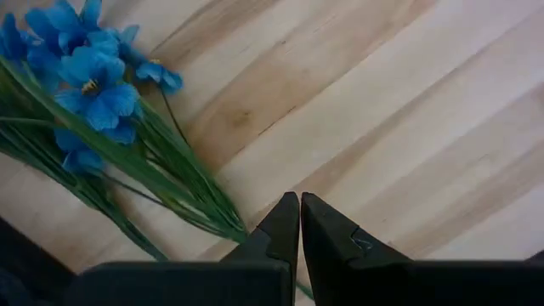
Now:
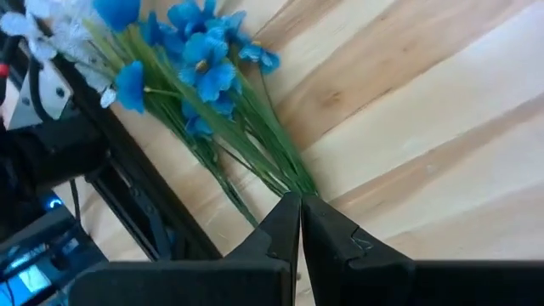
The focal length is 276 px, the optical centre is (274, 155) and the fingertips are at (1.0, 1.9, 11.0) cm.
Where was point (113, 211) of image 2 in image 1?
out of view
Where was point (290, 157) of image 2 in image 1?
[205, 181]
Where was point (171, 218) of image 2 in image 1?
[44, 284]
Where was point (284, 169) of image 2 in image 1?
[199, 195]
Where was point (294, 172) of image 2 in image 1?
[211, 196]
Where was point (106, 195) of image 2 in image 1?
out of view
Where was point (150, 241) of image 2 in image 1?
out of view
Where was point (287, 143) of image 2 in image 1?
[199, 167]
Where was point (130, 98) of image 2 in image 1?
out of view
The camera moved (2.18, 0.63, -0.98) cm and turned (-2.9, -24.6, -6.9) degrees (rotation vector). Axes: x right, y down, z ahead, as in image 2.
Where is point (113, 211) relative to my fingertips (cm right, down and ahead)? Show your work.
Match in image 1: out of view, so can't triangulate
Depth by eye ≈ 29.8 cm
Right of the camera ≈ -17.6 cm
Down from the camera ≈ 6.1 cm
Offset = (right, down, depth) - fingertips = (-17.6, 6.1, 29.8) - (1.0, 1.9, 11.0) = (-18.6, 4.2, 18.8) cm
If I closed now, would that point be between the fingertips? no
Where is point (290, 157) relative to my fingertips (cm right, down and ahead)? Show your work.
Match in image 1: (205, 181)
Lens distortion: small
Without the rotation = (205, 181) rotated by (2.9, 24.6, 6.9) degrees = (323, 165)
Parallax in x = 323 - 290 = 33 px
Pixels from centre = 323 - 274 = 49 px
Depth = (focal length · move right - pixels from centre · move ahead) / parallax = (276 · 2.18 - 49 · (-0.98)) / 33 = (601.68 - (-48.02)) / 33 = 649.7 / 33 = 19.7 cm
Right of the camera = (x - centre x) · depth / focal length = (290 - 274) · 19.7 / 276 = 1.1 cm
Down from the camera = (y - centre y) · depth / focal length = (157 - 155) · 19.7 / 276 = 0.1 cm
Offset = (right, down, depth) - fingertips = (1.1, 0.1, 19.7) - (1.0, 1.9, 11.0) = (0.1, -1.8, 8.7) cm
If I closed now, would that point be between the fingertips? no
